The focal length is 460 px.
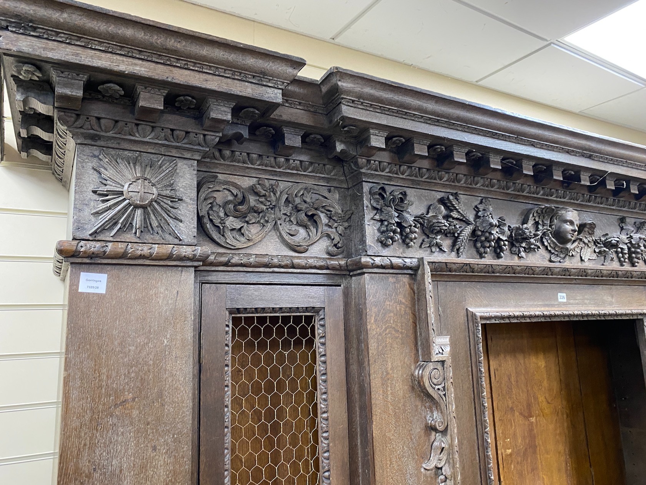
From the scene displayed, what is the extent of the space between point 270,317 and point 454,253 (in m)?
0.66

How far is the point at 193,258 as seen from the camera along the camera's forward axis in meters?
1.10

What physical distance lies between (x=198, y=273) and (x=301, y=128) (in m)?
0.49

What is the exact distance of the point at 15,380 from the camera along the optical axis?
1269 millimetres

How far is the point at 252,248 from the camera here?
50.2 inches

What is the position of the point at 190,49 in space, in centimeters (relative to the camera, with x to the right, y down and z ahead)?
(-30, -43, 102)

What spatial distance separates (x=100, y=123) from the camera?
1.07m

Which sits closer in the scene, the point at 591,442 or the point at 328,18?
the point at 328,18

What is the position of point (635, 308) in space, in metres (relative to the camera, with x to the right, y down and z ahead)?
(1.34, 0.28, 1.96)

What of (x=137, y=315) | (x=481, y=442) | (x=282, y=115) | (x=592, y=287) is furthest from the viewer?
(x=592, y=287)

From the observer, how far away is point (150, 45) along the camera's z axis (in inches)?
38.7

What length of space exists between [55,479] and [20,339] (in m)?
0.46

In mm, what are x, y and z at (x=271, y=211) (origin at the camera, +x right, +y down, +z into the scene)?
(-149, -90, 1315)

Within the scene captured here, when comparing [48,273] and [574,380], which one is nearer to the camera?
[48,273]

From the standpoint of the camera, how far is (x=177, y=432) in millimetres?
1031

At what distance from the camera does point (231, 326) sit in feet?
4.09

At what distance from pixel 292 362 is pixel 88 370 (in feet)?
1.83

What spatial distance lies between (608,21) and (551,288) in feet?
3.29

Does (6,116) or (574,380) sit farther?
(574,380)

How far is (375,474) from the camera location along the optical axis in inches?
48.4

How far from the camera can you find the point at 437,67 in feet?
6.43

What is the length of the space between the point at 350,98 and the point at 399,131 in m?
0.19

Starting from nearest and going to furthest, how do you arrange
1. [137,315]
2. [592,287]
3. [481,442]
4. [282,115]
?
[137,315]
[282,115]
[481,442]
[592,287]
